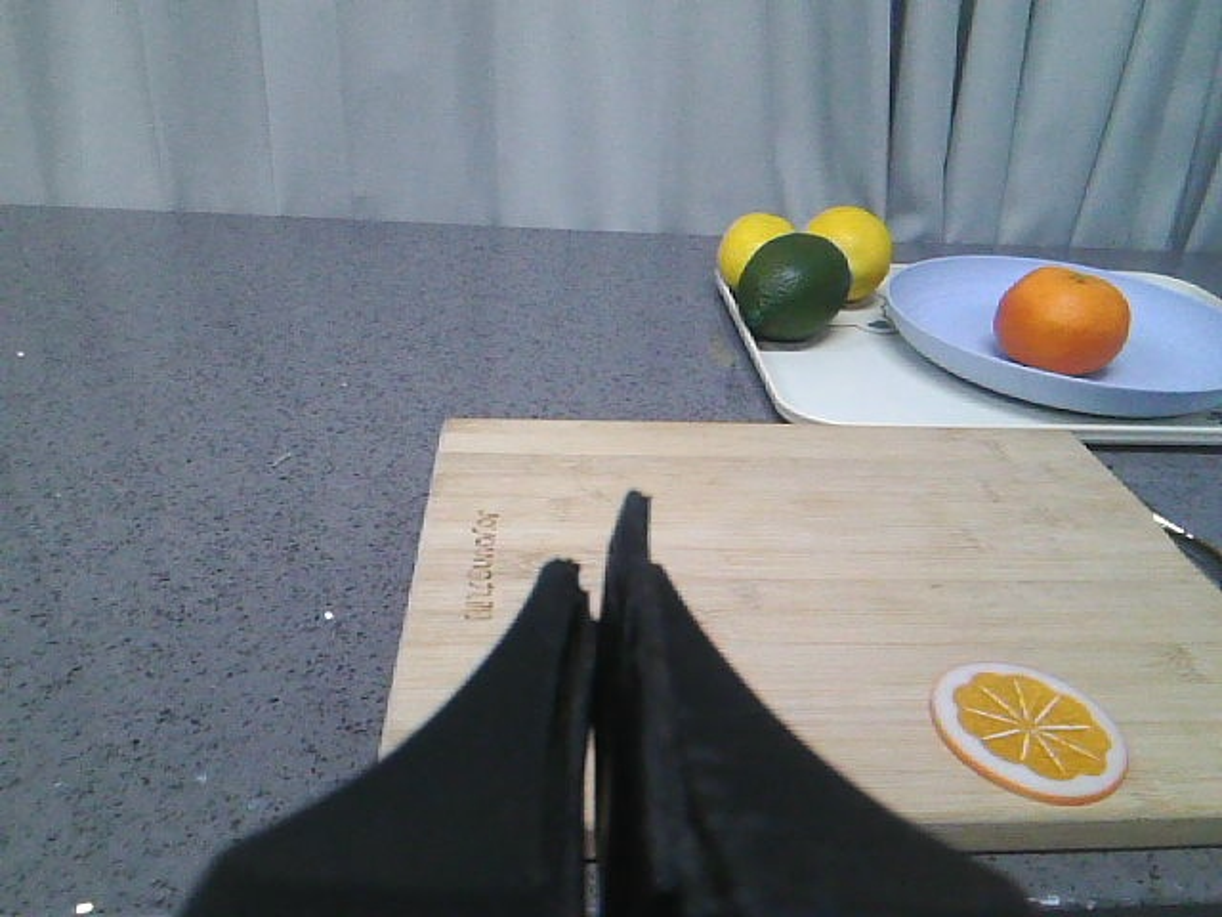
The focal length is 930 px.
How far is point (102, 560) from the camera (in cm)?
38.7
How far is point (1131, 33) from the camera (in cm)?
77.2
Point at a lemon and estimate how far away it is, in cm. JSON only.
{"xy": [850, 247], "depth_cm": 65.6}
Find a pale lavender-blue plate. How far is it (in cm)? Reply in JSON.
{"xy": [955, 316], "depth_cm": 67.8}
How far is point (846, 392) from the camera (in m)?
0.56
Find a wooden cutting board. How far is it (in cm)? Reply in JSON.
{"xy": [764, 518], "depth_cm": 41.0}
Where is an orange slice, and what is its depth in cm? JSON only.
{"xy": [1030, 730], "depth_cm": 30.6}
